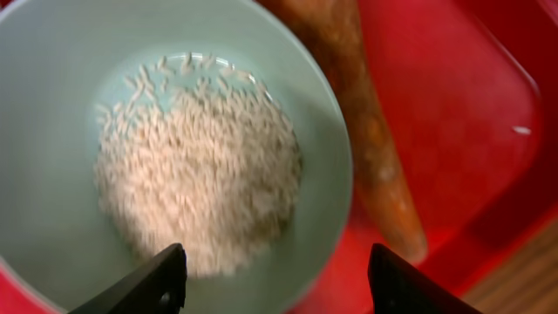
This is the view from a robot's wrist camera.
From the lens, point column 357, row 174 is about 11.2 centimetres away.
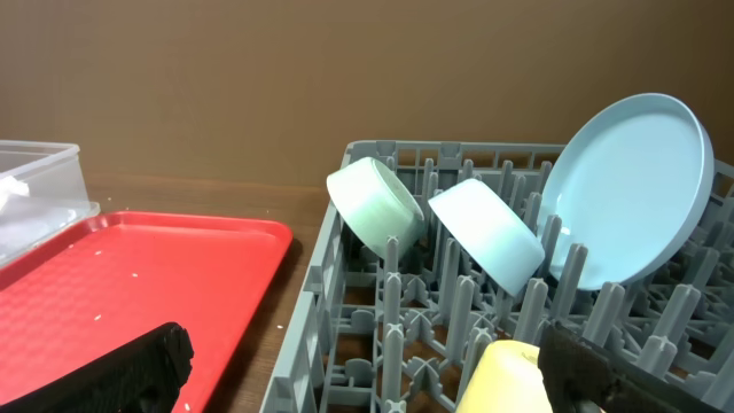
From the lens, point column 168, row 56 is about 57.9 centimetres away.
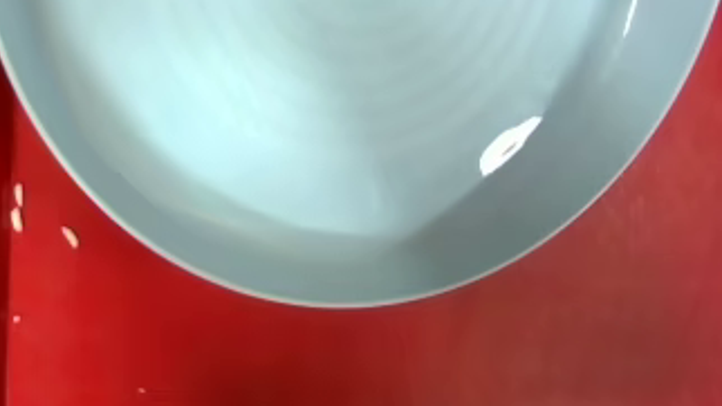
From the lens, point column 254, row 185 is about 19.7 centimetres away.
